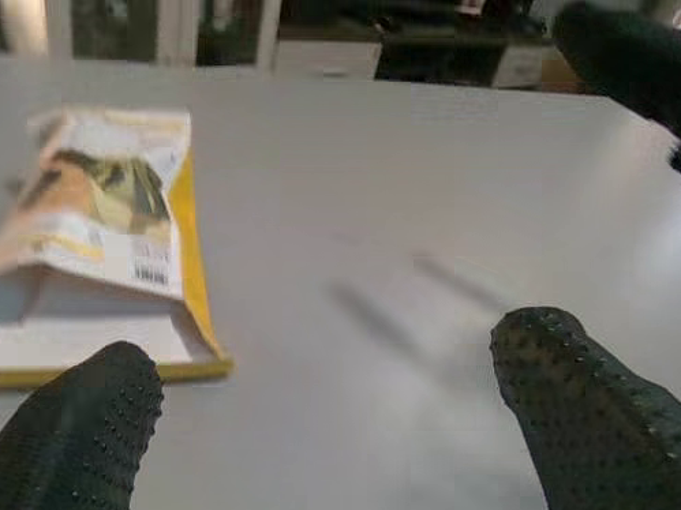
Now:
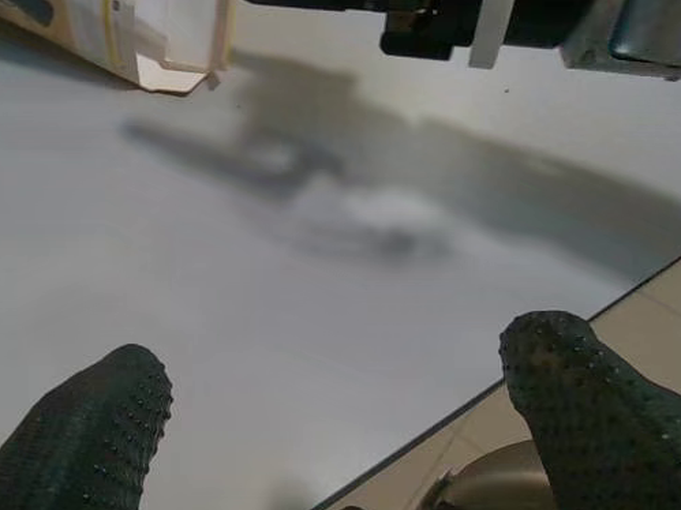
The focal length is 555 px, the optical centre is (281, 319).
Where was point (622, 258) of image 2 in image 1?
out of view
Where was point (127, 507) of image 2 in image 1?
on the gripper
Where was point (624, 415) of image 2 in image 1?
on the gripper
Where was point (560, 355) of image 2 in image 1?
on the gripper
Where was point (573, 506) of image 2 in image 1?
on the gripper
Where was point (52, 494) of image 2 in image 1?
on the gripper
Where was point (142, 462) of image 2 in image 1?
on the gripper
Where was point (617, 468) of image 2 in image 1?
on the gripper
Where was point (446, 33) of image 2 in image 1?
moved
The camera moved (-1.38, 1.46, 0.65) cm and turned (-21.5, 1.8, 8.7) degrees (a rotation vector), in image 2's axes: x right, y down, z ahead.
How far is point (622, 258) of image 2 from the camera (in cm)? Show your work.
Same point in image 1: out of view, so can't triangulate
Depth: about 22.8 cm
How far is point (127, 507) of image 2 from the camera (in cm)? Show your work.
Same point in image 1: it moves with the camera, so can't triangulate
Depth: about 7.8 cm
